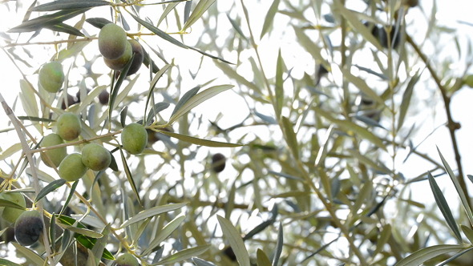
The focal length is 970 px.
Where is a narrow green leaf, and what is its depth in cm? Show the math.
Pixel: (198, 140)
Endpoints: (156, 130), (241, 145)
Size in pixels = sqrt((241 - 156)**2 + (145 - 130)**2) = 86 px
Real size ~ 5.4 cm
Depth = focal length * real size / size in pixels = 970 * 5.4 / 86 = 60.9 cm
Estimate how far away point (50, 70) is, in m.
0.642
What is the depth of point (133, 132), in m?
0.595
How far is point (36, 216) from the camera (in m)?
0.597
